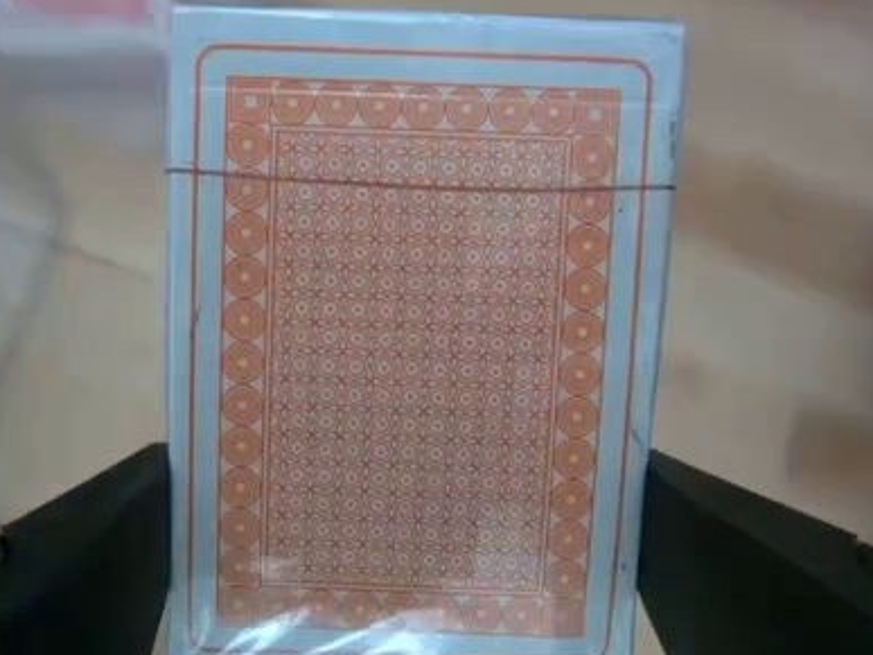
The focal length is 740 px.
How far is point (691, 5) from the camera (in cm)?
30.1
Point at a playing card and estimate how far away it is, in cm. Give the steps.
Location: (420, 156)
Opposite edges: (170, 341), (657, 356)
Span in the image = √((657 − 170)² + (356 − 341)²) = 487 px
Actual span ≈ 6.5 cm
Distance from the camera = focal length × actual span / span in the image = 740 × 6.5 / 487 = 9.9 cm
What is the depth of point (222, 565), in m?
0.099
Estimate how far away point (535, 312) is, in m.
0.097
